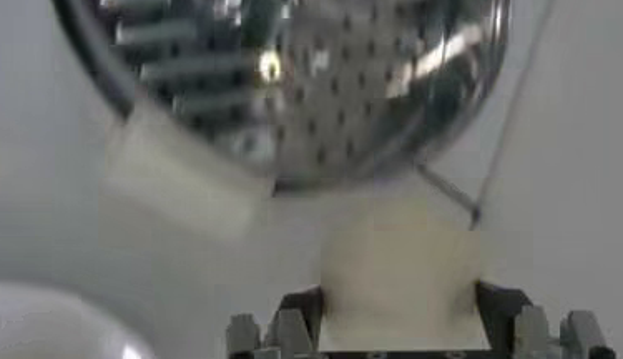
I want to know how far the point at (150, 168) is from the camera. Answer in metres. 0.356m.
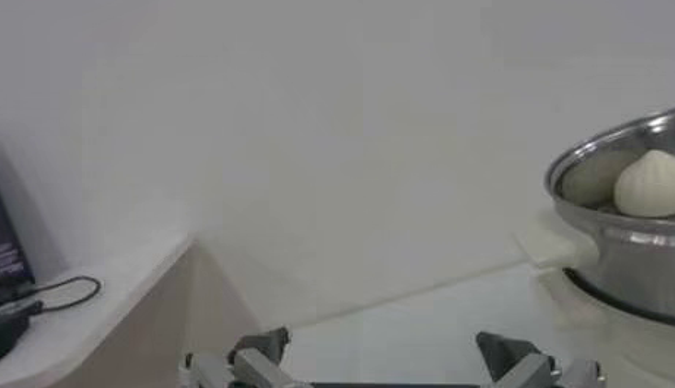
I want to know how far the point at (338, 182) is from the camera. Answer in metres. 0.733m.
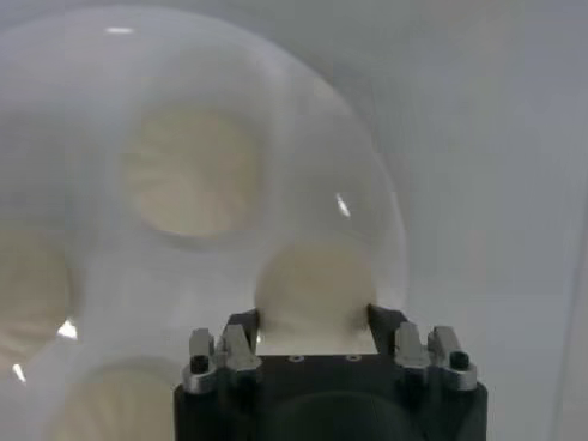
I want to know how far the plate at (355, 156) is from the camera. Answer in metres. 0.255m.
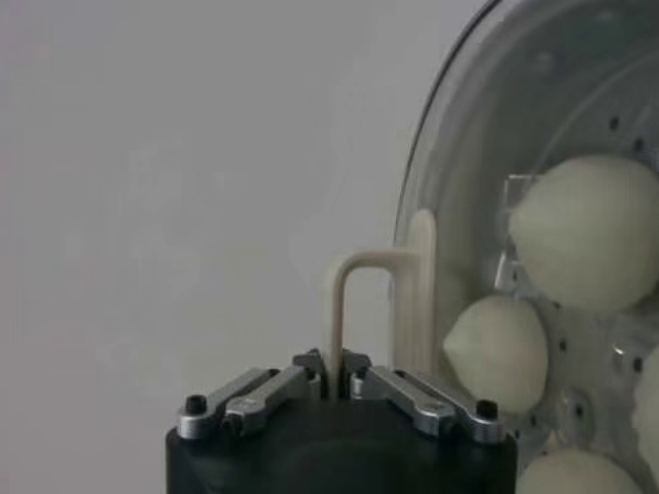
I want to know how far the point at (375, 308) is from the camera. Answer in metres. 0.552m.
